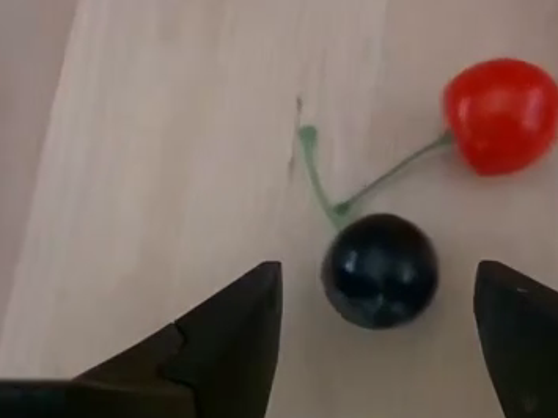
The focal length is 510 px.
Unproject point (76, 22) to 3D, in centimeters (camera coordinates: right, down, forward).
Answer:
(-6.0, -5.5, 15.4)

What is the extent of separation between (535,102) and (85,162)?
116 millimetres

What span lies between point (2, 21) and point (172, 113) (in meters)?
0.066

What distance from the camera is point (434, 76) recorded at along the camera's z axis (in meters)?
0.126

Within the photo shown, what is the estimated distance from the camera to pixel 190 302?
132 millimetres

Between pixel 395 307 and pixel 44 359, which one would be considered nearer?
pixel 395 307

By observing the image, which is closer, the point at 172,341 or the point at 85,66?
the point at 172,341

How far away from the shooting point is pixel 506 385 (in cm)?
8.3

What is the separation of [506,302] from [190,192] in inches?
3.32

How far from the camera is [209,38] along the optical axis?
0.143 meters

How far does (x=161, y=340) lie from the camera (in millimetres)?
73

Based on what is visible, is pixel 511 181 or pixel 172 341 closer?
pixel 172 341

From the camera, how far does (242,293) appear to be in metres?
0.090

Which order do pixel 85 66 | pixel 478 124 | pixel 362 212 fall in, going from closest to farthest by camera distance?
pixel 478 124 → pixel 362 212 → pixel 85 66

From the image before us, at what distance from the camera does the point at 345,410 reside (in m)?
0.119

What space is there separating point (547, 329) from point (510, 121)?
50mm

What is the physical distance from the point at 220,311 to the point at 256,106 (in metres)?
0.070

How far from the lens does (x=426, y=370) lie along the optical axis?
0.116 m

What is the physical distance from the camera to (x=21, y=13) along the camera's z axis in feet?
0.522

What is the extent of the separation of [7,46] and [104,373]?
0.429ft

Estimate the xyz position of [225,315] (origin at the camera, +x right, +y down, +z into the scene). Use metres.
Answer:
(-0.008, 0.016, 0.081)

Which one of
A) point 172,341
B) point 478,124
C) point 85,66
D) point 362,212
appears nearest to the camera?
point 172,341

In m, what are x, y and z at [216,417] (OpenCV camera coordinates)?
(-0.008, 0.027, 0.068)
